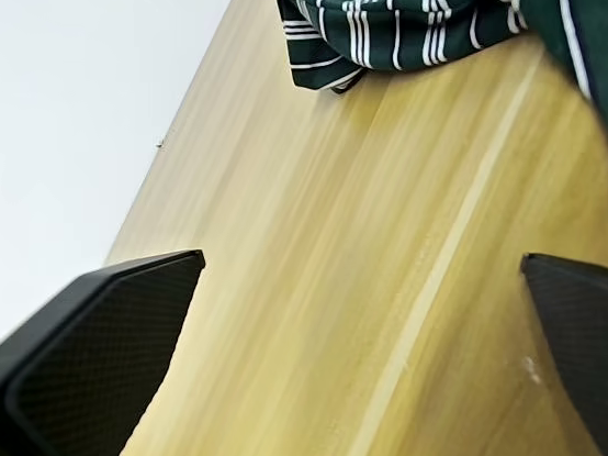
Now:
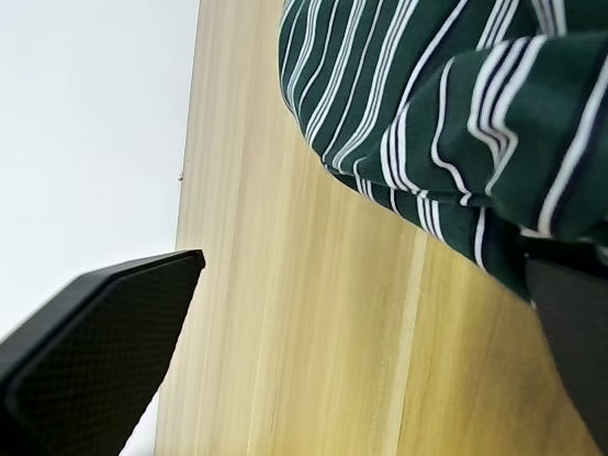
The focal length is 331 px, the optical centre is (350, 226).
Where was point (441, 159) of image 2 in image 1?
moved
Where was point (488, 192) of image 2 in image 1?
moved
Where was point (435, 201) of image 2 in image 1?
moved
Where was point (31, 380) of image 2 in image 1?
on the gripper
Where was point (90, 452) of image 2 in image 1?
on the gripper
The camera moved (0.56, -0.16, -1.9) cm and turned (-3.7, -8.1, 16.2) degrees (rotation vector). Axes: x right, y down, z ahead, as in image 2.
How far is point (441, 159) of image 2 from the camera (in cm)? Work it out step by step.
In image 1: it moved, so can't triangulate
Estimated depth ≈ 11.2 cm
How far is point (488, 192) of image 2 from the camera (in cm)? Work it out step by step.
In image 1: it moved, so can't triangulate
Estimated depth ≈ 9.8 cm
